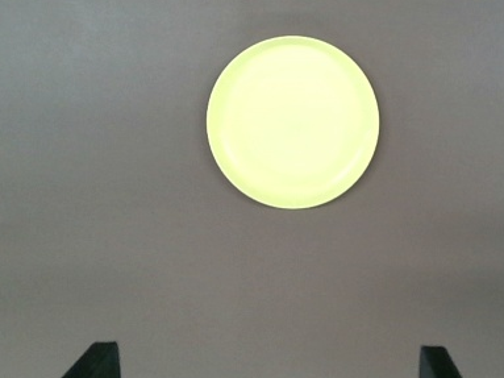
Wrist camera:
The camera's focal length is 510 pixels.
Question: Give me the width of the yellow plate at (294, 123), please. Report lengths in m.
Answer: Roughly 0.186 m

Question: If I'm looking through this camera, how far away is the yellow plate at (294, 123)? Report lengths in m.
Answer: Roughly 0.556 m

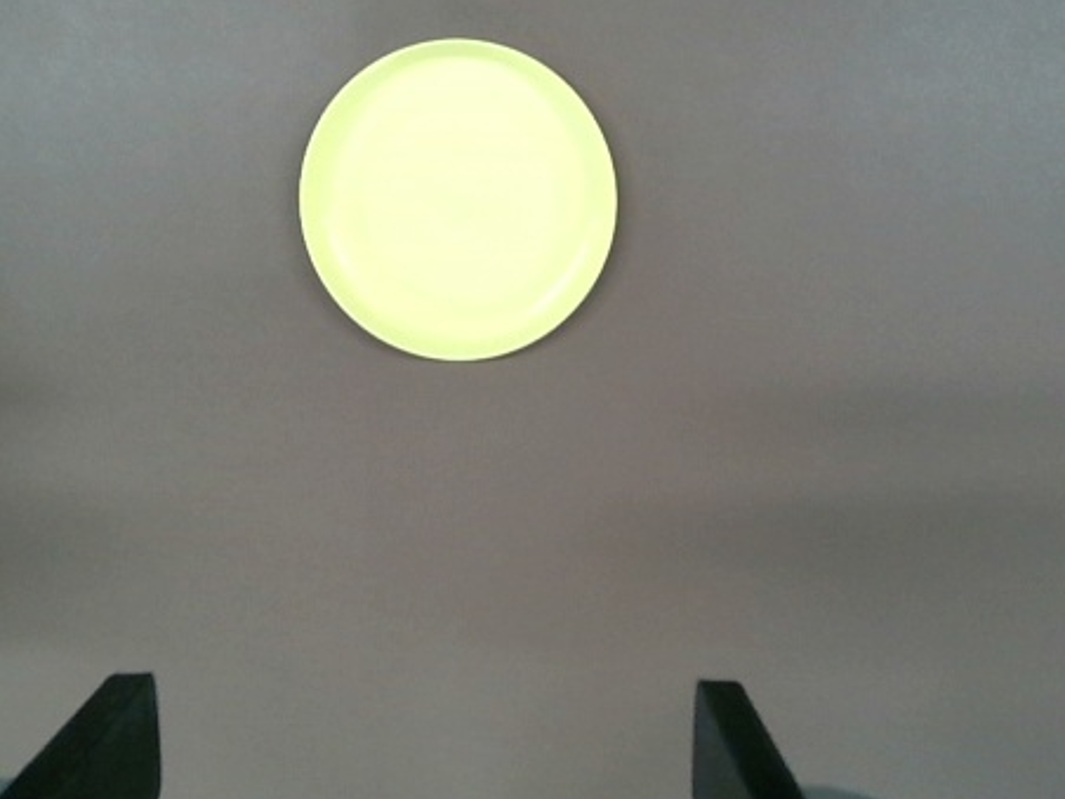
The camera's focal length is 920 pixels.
Question: If I'm looking through this camera, how far away is the yellow plate at (455, 196)? Report lengths in m.
Answer: Roughly 0.540 m

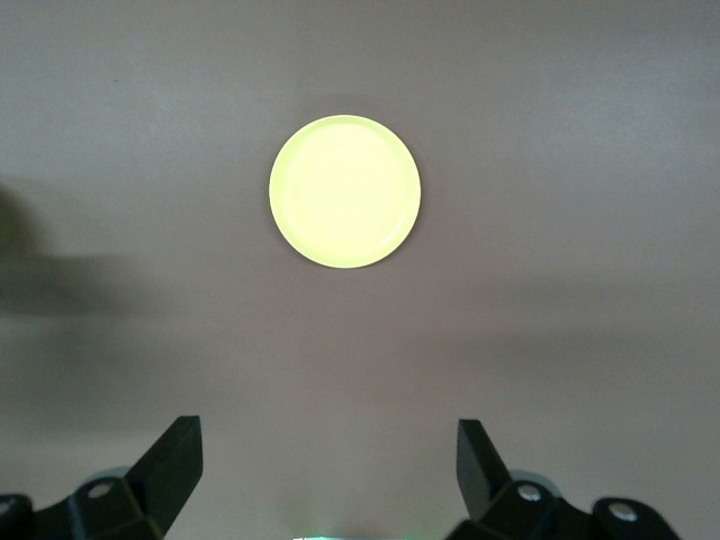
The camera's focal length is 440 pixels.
Question: If I'm looking through this camera, how far away is the yellow plate at (343, 190)? Report lengths in m.
Answer: Roughly 0.541 m

